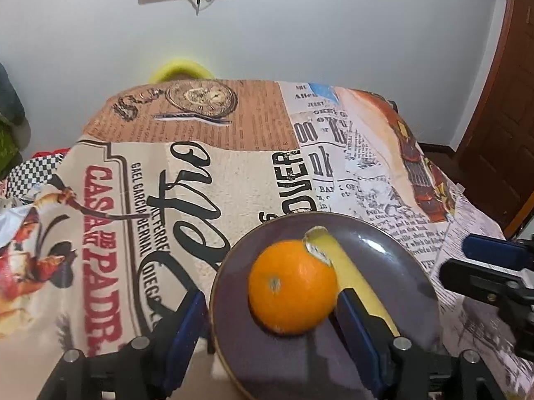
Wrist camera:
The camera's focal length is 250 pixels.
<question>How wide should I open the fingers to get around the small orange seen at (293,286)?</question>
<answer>Around 2.5 inches</answer>
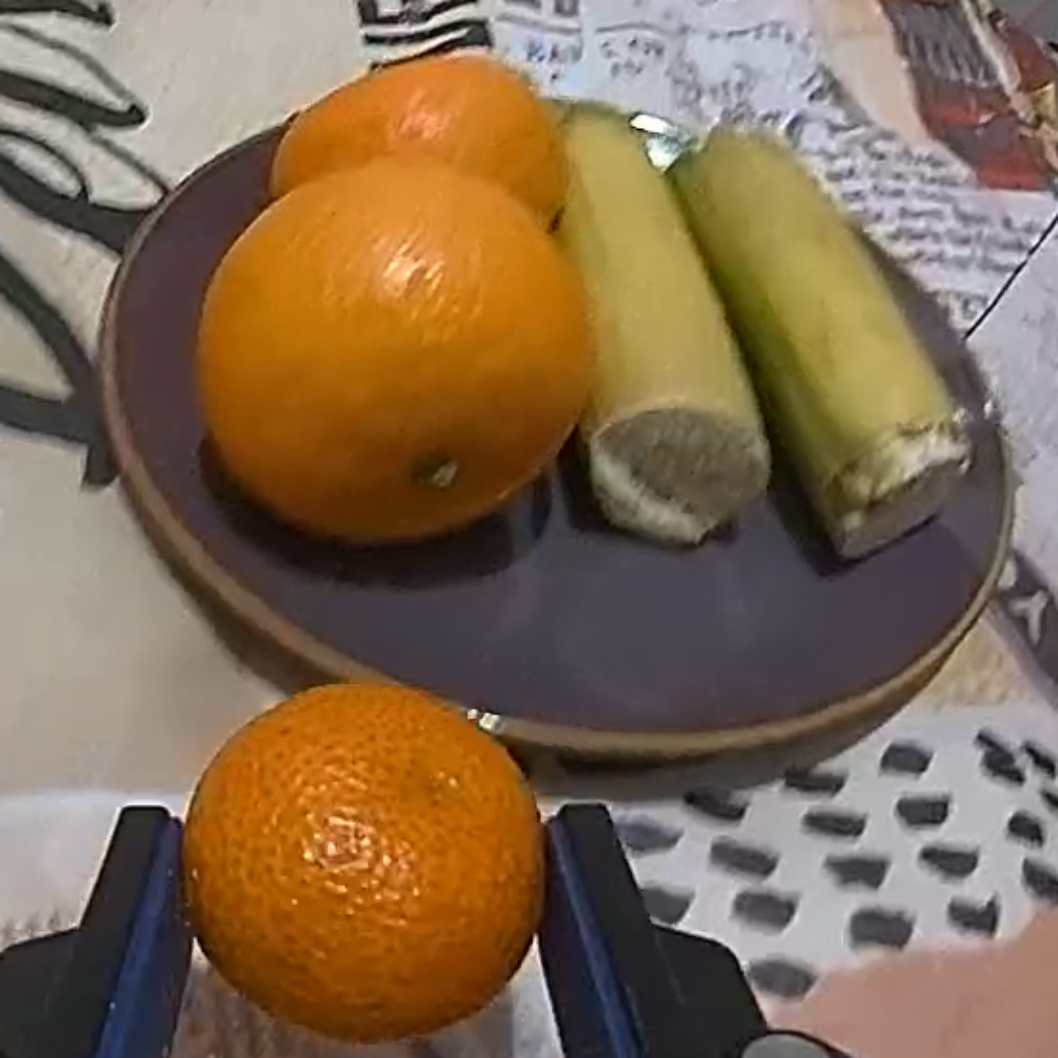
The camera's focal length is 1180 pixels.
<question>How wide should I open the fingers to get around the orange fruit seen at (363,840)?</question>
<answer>Around 1.4 inches</answer>
